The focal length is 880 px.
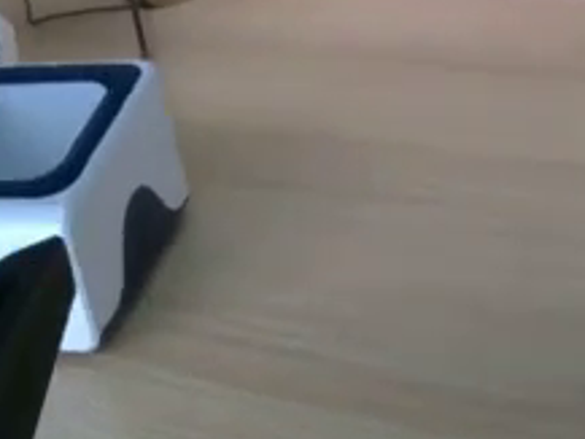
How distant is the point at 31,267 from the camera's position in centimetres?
11.2

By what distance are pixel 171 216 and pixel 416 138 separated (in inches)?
4.83

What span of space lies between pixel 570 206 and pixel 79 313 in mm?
190

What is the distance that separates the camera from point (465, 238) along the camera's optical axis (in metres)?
0.337

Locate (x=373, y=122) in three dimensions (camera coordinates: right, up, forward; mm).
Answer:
(40, 47, 435)

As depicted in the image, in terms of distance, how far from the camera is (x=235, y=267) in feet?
1.131

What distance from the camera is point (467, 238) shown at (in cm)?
33.7

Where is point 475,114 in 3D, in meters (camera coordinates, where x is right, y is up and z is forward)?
(0.089, 0.050, 0.427)

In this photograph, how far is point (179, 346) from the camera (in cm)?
30.9

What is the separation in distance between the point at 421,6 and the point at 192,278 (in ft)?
0.985

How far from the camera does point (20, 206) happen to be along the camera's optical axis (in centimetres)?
28.5

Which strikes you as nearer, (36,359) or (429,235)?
(36,359)

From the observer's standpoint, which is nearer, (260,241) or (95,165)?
(95,165)

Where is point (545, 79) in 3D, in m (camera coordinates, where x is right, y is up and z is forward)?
(0.129, 0.071, 0.447)

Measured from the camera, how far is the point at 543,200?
13.82 inches

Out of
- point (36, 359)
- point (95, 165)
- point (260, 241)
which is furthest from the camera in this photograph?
point (260, 241)

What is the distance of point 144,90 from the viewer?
0.345 meters

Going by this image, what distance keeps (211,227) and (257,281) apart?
48 millimetres

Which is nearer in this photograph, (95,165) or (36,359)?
(36,359)

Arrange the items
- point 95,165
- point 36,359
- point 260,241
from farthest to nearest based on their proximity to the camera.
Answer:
point 260,241
point 95,165
point 36,359

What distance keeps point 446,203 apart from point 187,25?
293mm

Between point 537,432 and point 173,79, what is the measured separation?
1.105 feet

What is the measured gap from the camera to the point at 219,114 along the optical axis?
0.471 m
